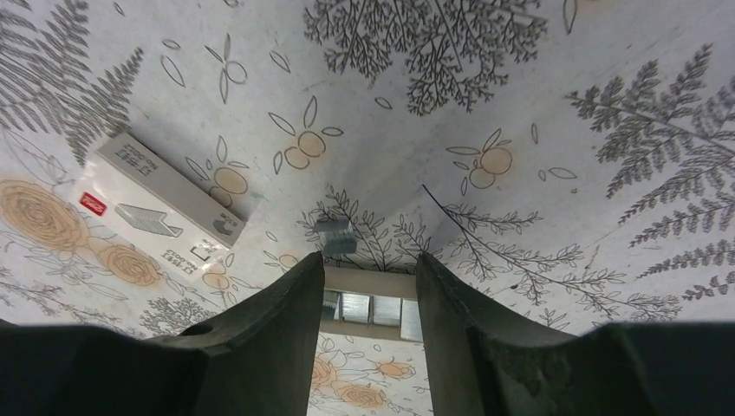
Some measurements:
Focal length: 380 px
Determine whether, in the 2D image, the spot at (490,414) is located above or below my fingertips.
below
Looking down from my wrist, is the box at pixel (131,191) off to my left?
yes
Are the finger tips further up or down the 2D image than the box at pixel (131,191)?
down
